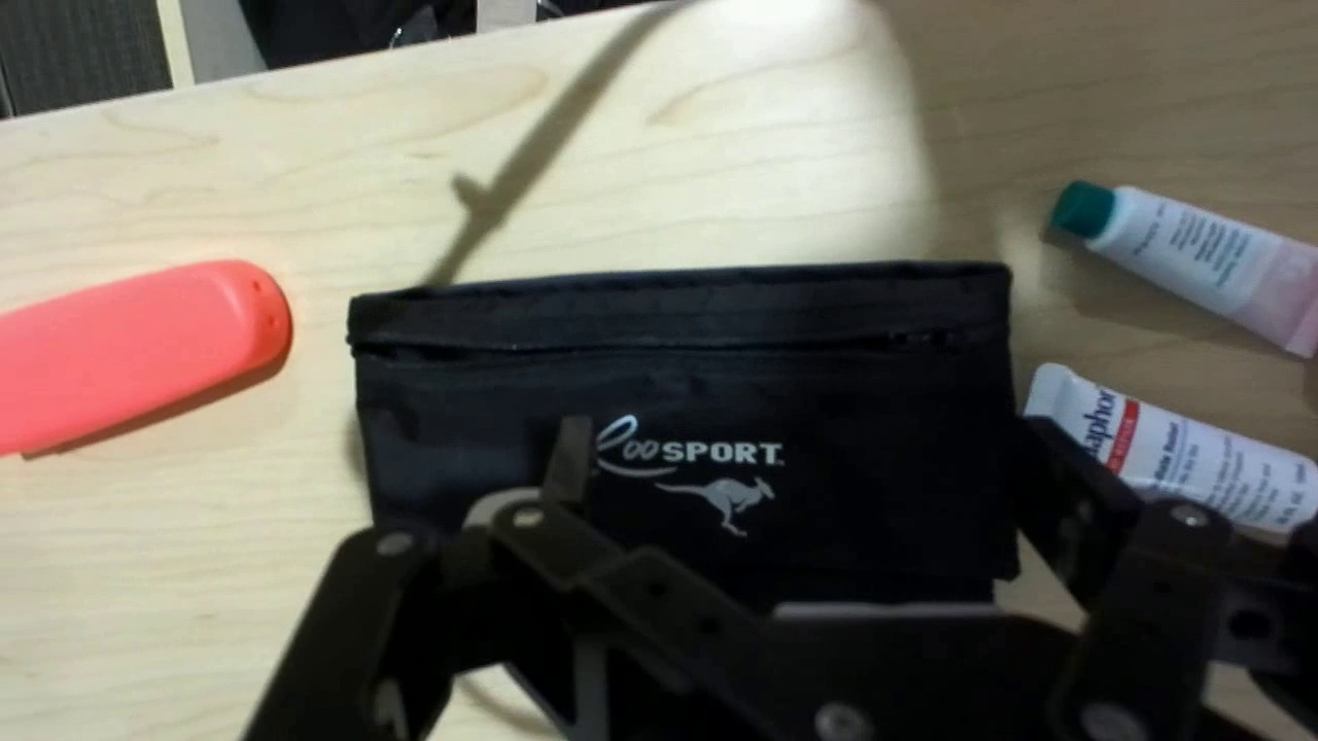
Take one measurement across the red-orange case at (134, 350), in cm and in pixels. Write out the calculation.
Real size: about 3.8 cm
Edge pixels: (114, 283), (152, 408)
Apparent size = sqrt((152 - 114)^2 + (408 - 283)^2) = 131 px
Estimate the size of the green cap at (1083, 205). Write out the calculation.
Real size: about 1.2 cm
Edge pixels: (1074, 234), (1091, 183)
Apparent size = sqrt((1091 - 1074)^2 + (234 - 183)^2) = 54 px
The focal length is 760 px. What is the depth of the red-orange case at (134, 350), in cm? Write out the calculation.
Distance from the camera = focal length * real size / apparent size = 760 * 3.8 / 131 = 22.0 cm
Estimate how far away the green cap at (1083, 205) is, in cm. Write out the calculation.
Distance from the camera = focal length * real size / apparent size = 760 * 1.2 / 54 = 16.9 cm
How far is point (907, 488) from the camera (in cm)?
18.0
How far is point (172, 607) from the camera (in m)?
0.266
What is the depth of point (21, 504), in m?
0.269
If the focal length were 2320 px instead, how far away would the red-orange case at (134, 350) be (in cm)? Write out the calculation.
Distance from the camera = focal length * real size / apparent size = 2320 * 3.8 / 131 = 67.3 cm
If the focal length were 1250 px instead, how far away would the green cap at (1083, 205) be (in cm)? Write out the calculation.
Distance from the camera = focal length * real size / apparent size = 1250 * 1.2 / 54 = 27.8 cm
